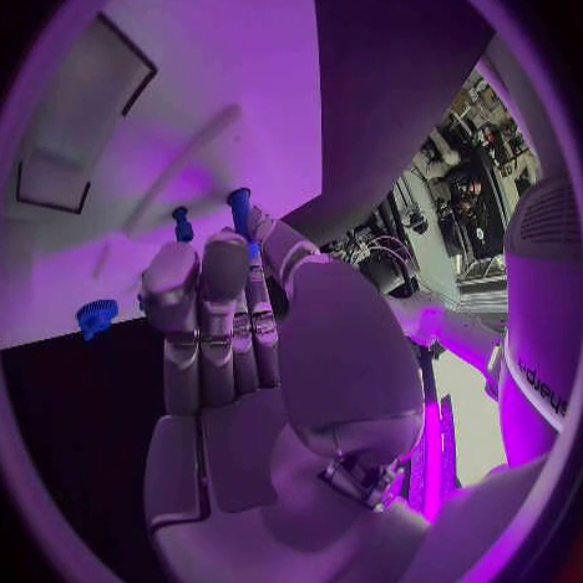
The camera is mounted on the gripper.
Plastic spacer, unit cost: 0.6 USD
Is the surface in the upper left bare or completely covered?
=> It is mostly bare.
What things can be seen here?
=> A robot hand, some small blue parts including a toothed one, a pale tabletop with dark corner marks, and a cluttered background of equipment and cables.
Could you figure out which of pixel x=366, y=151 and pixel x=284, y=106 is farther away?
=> Pixel x=366, y=151
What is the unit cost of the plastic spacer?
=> The plastic spacer costs 0.6 USD per unit.
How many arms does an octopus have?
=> An octopus has eight arms.
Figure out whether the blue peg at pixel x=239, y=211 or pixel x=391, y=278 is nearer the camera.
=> The blue peg at pixel x=239, y=211
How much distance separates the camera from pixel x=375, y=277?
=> Approximately 52.0 inches
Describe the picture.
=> A round, purple-tinted wrist camera view shows a grey robot hand reaching toward small blue parts on a pale table, with cluttered equipment behind it.
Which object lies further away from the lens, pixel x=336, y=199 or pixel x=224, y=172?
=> Pixel x=336, y=199
